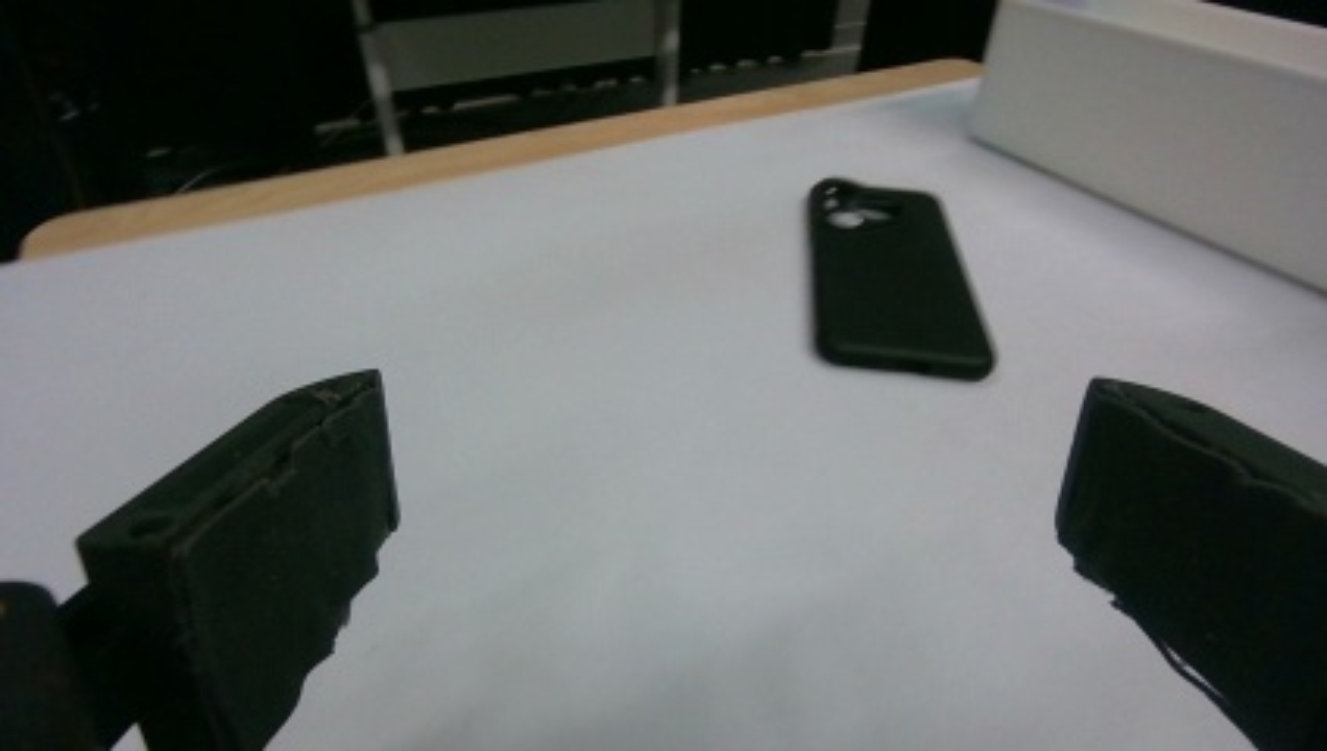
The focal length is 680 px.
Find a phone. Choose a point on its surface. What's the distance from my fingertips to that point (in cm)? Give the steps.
Where the fingertips would meet: pixel (721, 420), depth ≈ 11.4 cm
Phone: pixel (896, 314), depth ≈ 30.7 cm
Ahead = object depth − fingertip depth = 30.7 − 11.4 = 19.3 cm
Right of the fingertips ≈ 9.6 cm
Down from the fingertips ≈ -3.5 cm
Total distance = √(ahead² + right² + down²) = √(19.3² + 9.6² + (-3.5)²) = 21.8 cm
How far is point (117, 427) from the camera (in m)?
0.254
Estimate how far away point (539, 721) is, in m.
0.180
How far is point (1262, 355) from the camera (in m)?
0.308
